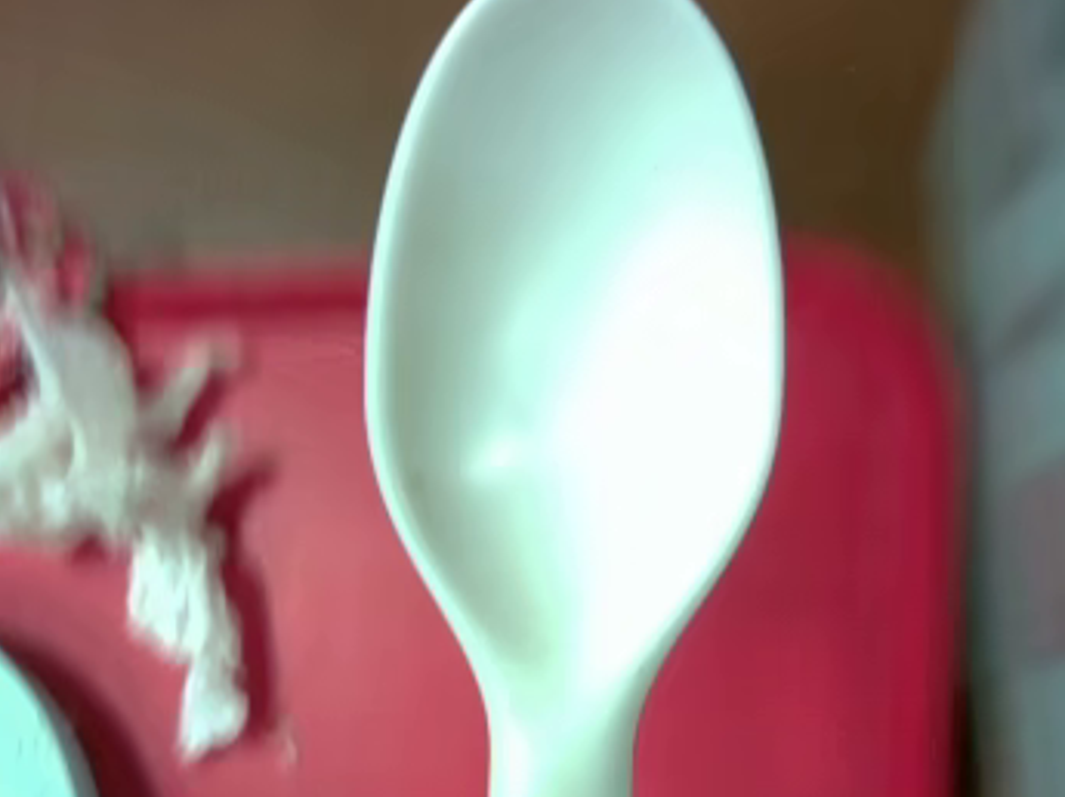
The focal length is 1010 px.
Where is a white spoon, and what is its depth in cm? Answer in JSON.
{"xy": [575, 375], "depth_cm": 11.1}
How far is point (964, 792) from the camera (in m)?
0.239
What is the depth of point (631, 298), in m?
0.112
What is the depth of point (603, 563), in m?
0.099
